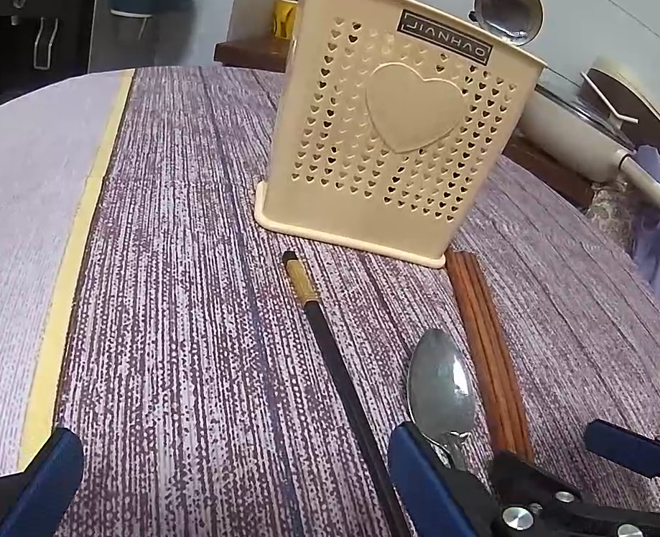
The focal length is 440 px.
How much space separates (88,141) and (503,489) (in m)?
0.35

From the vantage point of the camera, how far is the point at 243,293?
0.21 metres

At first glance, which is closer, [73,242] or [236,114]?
[73,242]

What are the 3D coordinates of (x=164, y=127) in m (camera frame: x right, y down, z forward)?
(-0.138, -0.125, 0.350)

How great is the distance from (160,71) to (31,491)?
1.754 ft

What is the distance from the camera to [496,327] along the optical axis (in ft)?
0.84

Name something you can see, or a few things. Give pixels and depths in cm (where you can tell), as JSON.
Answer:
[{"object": "metal spoon", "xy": [441, 389], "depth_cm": 18.4}, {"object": "gold band", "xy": [301, 280]}, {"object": "cream perforated utensil holder", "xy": [394, 144], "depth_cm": 23.8}, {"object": "yellow band", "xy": [71, 274]}]

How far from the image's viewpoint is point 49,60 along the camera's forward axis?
0.62 m

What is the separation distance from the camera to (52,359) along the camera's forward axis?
0.15 meters

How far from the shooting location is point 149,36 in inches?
30.35

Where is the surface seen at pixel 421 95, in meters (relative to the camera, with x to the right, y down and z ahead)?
(0.052, -0.092, 0.220)

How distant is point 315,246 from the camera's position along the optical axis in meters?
0.27

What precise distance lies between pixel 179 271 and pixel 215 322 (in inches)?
1.47

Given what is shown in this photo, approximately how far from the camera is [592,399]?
245mm

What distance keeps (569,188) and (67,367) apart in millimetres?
873

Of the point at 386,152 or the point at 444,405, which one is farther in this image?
the point at 386,152

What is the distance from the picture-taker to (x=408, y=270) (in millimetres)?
281

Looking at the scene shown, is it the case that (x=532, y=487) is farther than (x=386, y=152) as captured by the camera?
No
